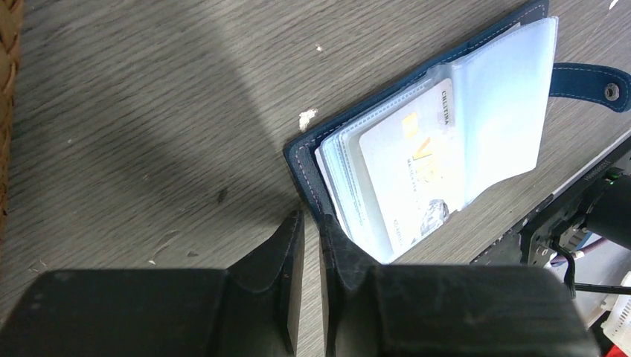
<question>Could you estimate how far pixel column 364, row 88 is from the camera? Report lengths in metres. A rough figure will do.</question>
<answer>Approximately 0.14 m.</answer>
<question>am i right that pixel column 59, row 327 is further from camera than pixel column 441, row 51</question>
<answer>no</answer>
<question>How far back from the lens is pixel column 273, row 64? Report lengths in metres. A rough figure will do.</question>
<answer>That's 0.12 m.</answer>
